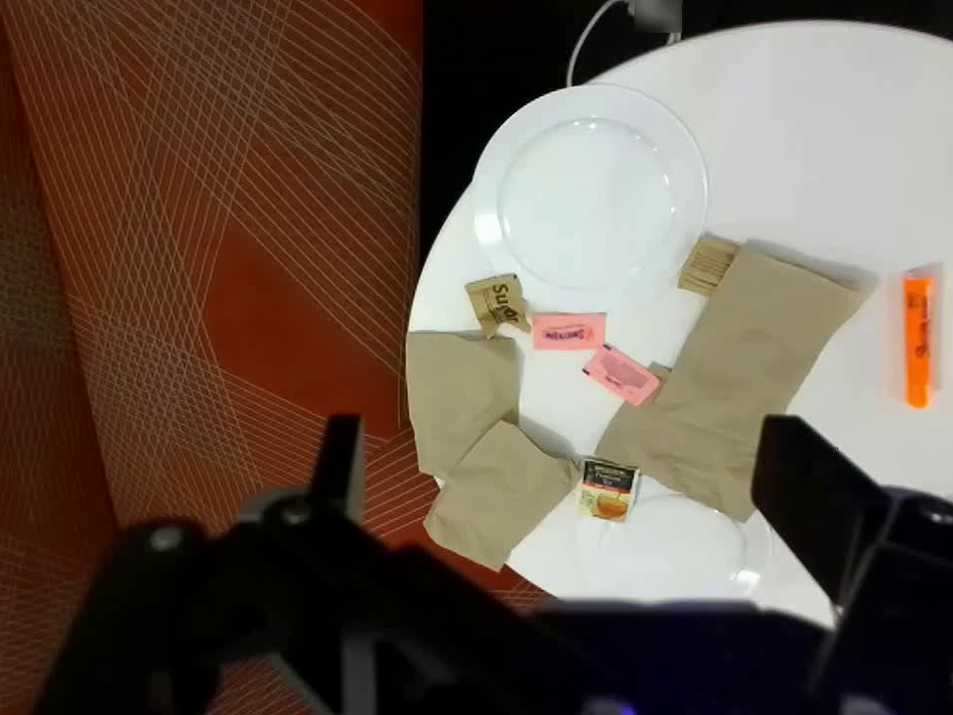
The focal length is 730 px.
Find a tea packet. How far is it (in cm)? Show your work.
Pixel: (609, 490)
Edges: (579, 484), (633, 496)
Size in pixels = sqrt((633 - 579)^2 + (496 - 484)^2) = 55 px
Real size: about 5.1 cm
Depth = focal length * real size / size in pixels = 730 * 5.1 / 55 = 67.7 cm
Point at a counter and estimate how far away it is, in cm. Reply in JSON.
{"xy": [822, 119], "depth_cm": 53.5}
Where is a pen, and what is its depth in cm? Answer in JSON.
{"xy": [917, 341], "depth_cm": 58.3}
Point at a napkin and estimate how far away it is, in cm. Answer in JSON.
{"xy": [757, 339], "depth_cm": 61.4}
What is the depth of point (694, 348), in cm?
62.8
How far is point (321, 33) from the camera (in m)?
0.822
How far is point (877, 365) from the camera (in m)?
0.612
